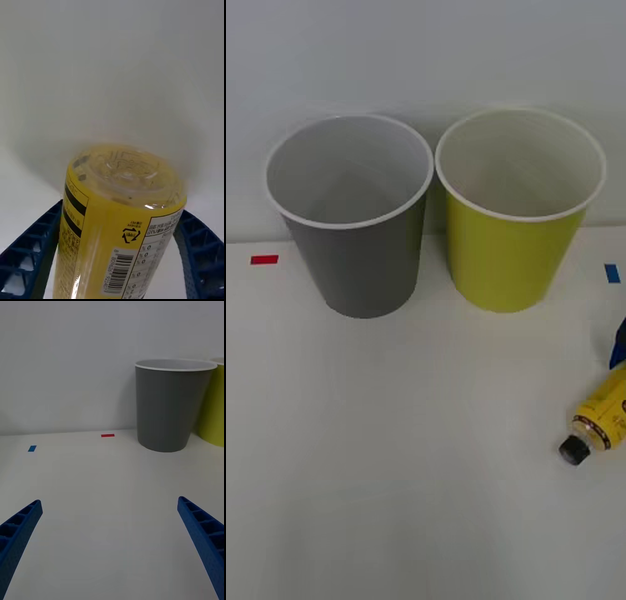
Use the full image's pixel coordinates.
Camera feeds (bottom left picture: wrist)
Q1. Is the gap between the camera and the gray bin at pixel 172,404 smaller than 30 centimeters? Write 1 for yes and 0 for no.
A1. 0

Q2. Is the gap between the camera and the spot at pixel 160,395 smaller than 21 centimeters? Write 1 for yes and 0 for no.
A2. 0

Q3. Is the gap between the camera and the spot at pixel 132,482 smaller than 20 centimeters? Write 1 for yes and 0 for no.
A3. 0

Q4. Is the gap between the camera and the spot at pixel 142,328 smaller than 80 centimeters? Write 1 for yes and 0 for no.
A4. 1

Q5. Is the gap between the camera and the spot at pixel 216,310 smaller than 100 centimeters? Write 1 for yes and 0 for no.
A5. 1

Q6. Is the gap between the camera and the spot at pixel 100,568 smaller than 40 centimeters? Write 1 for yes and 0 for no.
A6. 1

